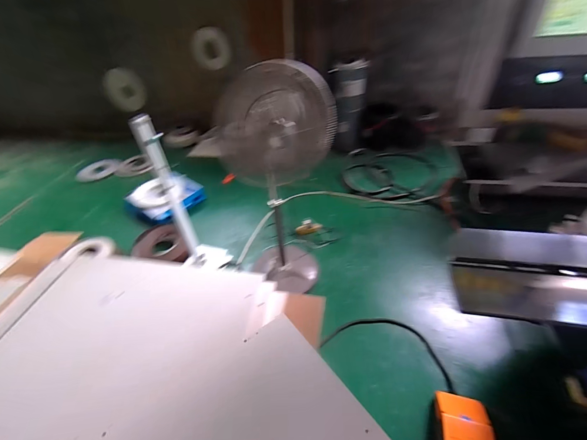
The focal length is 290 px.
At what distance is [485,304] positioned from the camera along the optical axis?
129.6 centimetres

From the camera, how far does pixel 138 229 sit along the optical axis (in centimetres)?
235.8

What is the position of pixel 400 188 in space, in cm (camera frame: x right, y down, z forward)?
(90.3, -26.4, 248.0)

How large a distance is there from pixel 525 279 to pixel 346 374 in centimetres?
87.6

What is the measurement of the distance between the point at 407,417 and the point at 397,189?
5.443ft

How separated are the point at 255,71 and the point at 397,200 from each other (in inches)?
61.74

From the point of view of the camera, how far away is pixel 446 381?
1.361 metres

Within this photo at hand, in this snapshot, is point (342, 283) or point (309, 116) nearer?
point (309, 116)

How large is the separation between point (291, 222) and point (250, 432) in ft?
4.817

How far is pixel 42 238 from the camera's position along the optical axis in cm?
181.3

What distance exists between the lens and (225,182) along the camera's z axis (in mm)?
2718

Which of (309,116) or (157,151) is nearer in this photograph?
(309,116)

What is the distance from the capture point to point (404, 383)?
133.9 centimetres

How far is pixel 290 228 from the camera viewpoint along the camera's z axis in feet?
6.909

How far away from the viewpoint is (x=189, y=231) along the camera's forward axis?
1.786 meters

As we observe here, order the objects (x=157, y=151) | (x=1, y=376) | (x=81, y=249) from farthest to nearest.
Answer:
(x=81, y=249)
(x=157, y=151)
(x=1, y=376)

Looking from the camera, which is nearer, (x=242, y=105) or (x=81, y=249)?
(x=242, y=105)

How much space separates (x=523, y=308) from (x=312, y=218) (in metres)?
1.281

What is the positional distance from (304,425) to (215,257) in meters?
1.303

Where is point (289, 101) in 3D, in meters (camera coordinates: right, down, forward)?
(-0.014, -0.485, 1.198)

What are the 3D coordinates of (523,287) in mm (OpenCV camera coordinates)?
(924, 271, 1182)

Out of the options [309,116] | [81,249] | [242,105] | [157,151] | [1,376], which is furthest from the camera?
[81,249]

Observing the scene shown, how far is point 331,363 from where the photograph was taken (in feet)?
4.745
